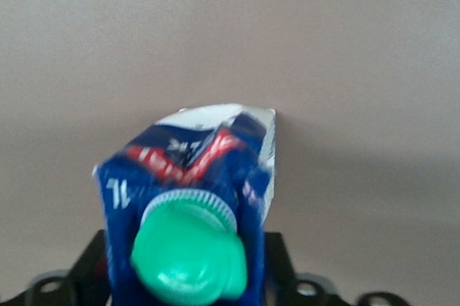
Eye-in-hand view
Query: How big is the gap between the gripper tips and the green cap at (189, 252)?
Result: 4cm
